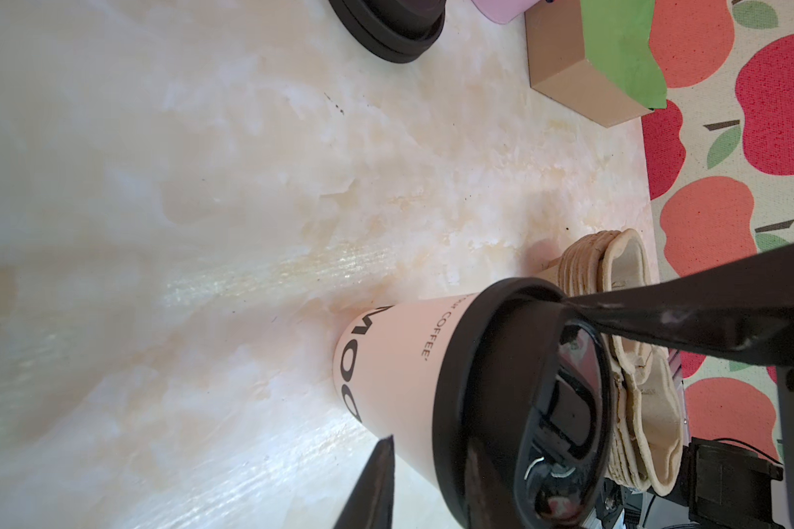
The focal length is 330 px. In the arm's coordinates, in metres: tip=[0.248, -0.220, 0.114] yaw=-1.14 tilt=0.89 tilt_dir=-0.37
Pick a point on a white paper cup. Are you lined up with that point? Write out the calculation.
White paper cup: at (397, 365)
Spot straight below the gripper: (297, 385)
Offset right in the image ≈ 0.014 m
Offset up in the image ≈ 0.018 m
Image right, in the arm's axes = (cos(yaw), sin(yaw)) = (cos(-1.14), sin(-1.14)) = (0.418, -0.909)
Image up, in the arm's axes = (-sin(yaw), cos(yaw)) = (0.909, 0.418)
Move = offset right × image right + offset up × image up = 0.014 × (0.418, -0.909) + 0.018 × (0.909, 0.418) = (0.022, -0.005) m
Goal = tip + move = (0.248, -0.220) + (0.022, -0.005) = (0.270, -0.225) m
Distance to move = √(0.022² + (-0.005)²) = 0.023 m
Lined up (within 0.02 m)? 0.023 ≥ 0.02, so no
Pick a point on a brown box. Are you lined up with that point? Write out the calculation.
Brown box: at (570, 62)
Spot straight below the gripper: (297, 385)
Offset right in the image ≈ 0.229 m
Offset up in the image ≈ 0.250 m
Image right, in the arm's axes = (cos(yaw), sin(yaw)) = (cos(-1.14), sin(-1.14)) = (0.418, -0.909)
Image up, in the arm's axes = (-sin(yaw), cos(yaw)) = (0.909, 0.418)
Move = offset right × image right + offset up × image up = 0.229 × (0.418, -0.909) + 0.250 × (0.909, 0.418) = (0.323, -0.104) m
Goal = tip + move = (0.248, -0.220) + (0.323, -0.104) = (0.571, -0.324) m
Distance to move = √(0.323² + (-0.104)²) = 0.339 m
Lined up (within 0.02 m)? 0.339 ≥ 0.02, so no
